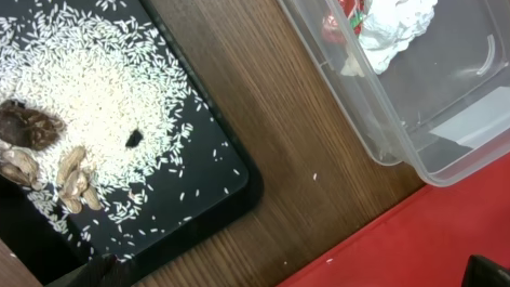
With respect to the gripper tips, the lateral displacement of the black tray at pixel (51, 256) is 20.7 centimeters to the left.
Moving straight along its axis, the tool tip reaches the level of the black tray after 15.3 centimeters.
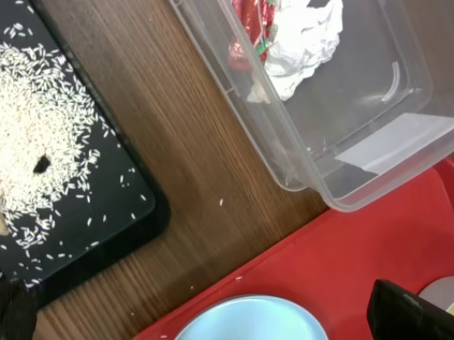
With respect to the gripper tips, the lateral displacement of the blue plate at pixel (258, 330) is 5.9 centimeters to the right.
Moving straight along its axis, the tool tip reaches the level of the blue plate after 18.3 centimeters.
